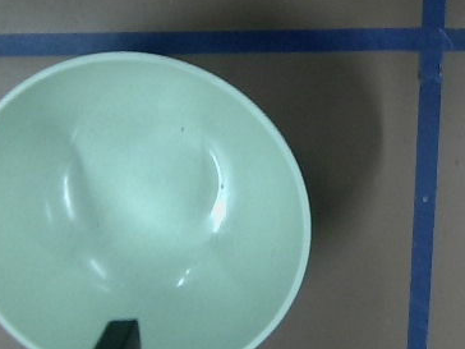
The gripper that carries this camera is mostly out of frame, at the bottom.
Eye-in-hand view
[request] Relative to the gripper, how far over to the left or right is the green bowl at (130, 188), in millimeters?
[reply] To line the gripper up with the green bowl at (130, 188), it needs to move 79mm to the left.
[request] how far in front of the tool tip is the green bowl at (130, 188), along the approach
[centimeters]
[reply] In the gripper's forward direction, the gap from the tips to the green bowl at (130, 188) measures 11.9cm.
